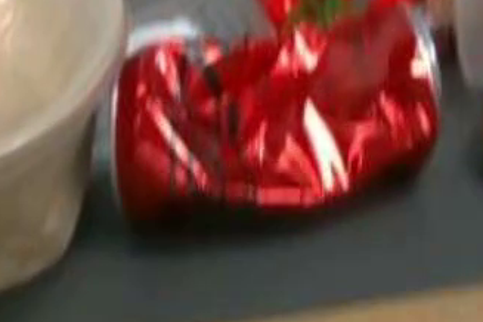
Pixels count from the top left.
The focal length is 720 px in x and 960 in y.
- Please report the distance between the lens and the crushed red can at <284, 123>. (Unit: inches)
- Its depth is about 11.6 inches.
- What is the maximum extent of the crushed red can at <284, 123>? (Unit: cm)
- I'd put the crushed red can at <284, 123> at 13.2 centimetres.
